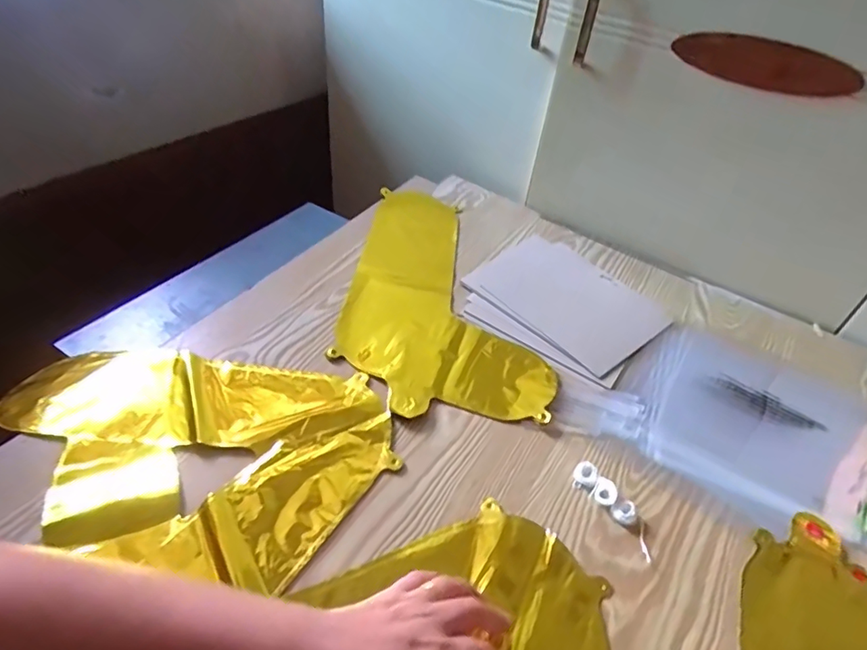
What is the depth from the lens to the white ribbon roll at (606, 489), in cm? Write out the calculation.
Opposite edges: (593, 487), (617, 498)
True span across the view ≈ 2.4 cm
Span in the image = √((617 − 593)² + (498 − 487)²) = 26 px
Focal length ≈ 530 px
Depth = focal length × true span ÷ span in the image = 530 × 2.4 ÷ 26 = 48.9 cm
